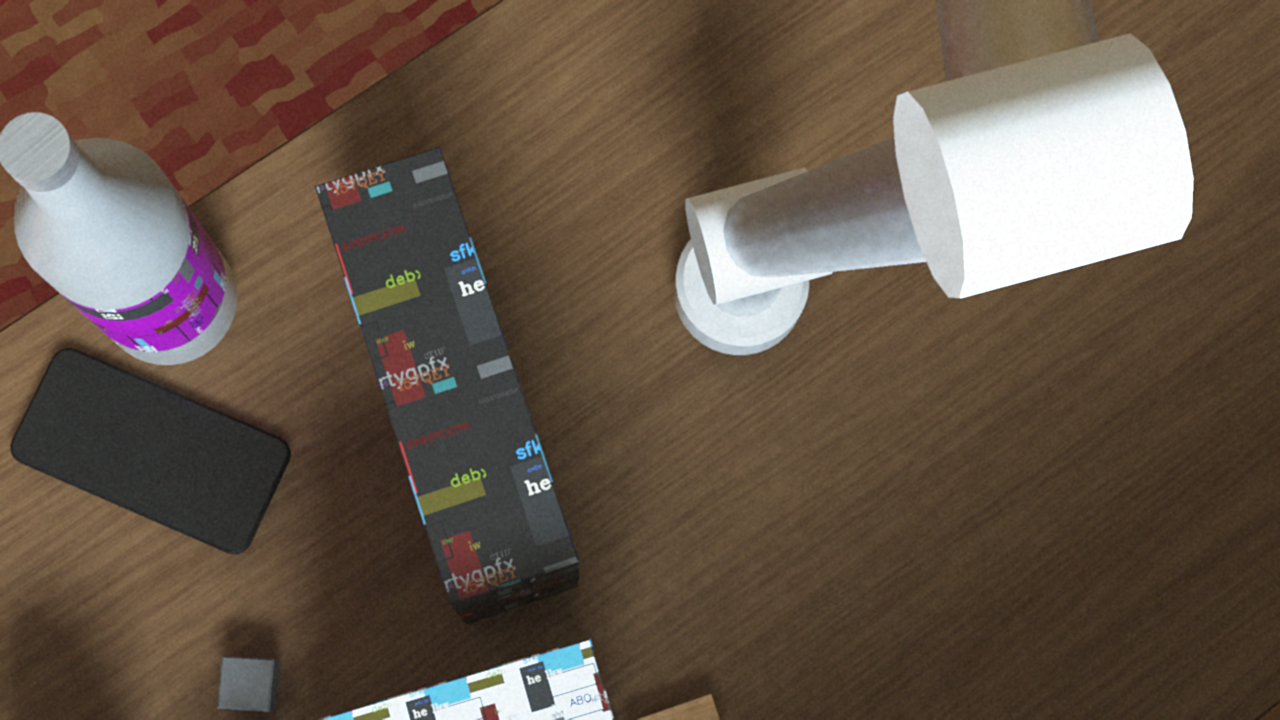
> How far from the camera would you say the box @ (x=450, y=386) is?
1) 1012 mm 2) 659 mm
1
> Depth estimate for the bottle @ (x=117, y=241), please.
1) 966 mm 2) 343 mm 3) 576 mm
1
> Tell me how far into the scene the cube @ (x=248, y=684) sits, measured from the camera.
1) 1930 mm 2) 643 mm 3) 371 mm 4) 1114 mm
4
